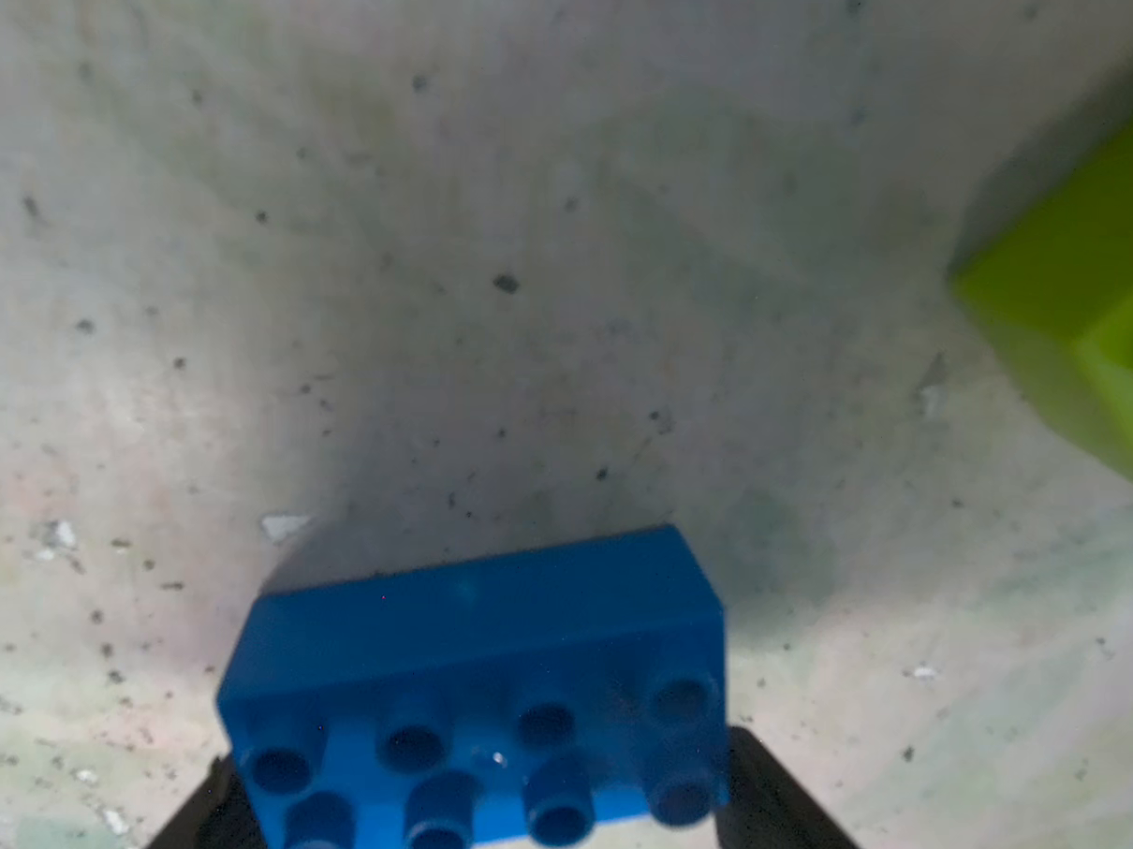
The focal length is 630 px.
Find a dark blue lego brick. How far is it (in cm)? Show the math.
Location: (492, 699)
Endpoints: (234, 753), (724, 668)
Size in the image = sqrt((724 - 234)^2 + (753 - 668)^2) = 497 px
Actual size: about 6.2 cm
Depth = focal length * actual size / size in the image = 630 * 6.2 / 497 = 7.9 cm
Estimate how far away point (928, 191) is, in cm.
7.5
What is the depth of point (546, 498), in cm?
9.1
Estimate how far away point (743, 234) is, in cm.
7.6
